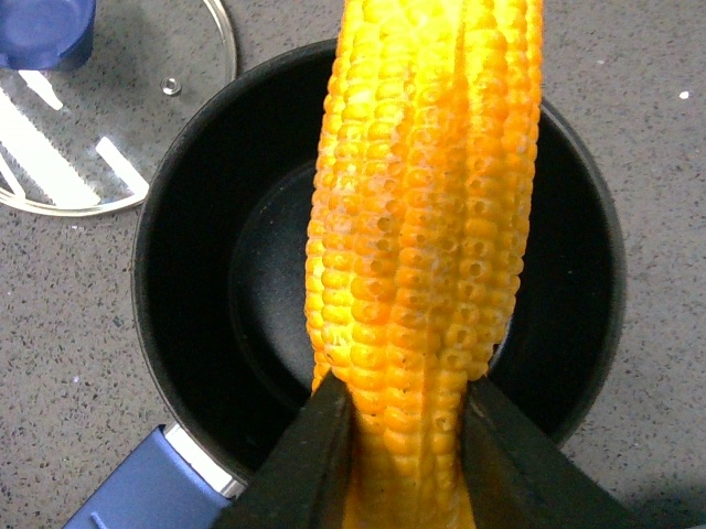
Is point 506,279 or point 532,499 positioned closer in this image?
point 532,499

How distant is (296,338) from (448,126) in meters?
0.16

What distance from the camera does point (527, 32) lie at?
0.286ft

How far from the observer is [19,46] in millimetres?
185

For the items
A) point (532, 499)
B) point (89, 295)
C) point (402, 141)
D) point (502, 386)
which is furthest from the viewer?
point (89, 295)

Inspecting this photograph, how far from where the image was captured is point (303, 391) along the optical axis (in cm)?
21.6

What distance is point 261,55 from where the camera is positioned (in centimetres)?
25.1

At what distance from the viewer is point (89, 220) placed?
0.24 meters

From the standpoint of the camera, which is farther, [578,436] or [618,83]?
[618,83]

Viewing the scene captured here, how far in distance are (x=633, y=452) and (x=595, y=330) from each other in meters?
0.10

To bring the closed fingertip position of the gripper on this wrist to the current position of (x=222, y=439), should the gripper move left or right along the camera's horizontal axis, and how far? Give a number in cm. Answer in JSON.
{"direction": "left", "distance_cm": 5.1}

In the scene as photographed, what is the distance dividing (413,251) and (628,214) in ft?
0.68

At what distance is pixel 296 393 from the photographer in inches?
8.49

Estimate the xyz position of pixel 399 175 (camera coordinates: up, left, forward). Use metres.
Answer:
(0.018, -0.009, 0.083)

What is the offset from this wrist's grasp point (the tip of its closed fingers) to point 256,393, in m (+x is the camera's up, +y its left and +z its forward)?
(-0.034, 0.052, 0.101)

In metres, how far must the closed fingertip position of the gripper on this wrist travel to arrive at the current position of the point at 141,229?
0.10

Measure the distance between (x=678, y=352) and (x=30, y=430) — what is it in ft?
1.09

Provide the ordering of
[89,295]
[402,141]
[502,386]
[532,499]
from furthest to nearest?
[89,295] → [502,386] → [402,141] → [532,499]

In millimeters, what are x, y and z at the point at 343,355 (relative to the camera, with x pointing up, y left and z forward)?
(-17, 2, 86)

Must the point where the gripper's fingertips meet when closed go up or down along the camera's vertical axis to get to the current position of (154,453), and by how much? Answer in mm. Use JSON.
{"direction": "down", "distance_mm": 39}

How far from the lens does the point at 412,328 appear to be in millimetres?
82

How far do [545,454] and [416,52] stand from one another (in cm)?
7.5

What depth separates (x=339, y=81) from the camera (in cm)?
9.2

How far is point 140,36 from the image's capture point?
250mm

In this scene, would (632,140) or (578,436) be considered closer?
(578,436)

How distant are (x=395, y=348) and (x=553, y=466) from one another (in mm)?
32

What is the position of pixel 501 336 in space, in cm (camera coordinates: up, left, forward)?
(-1.4, -3.0, 9.0)
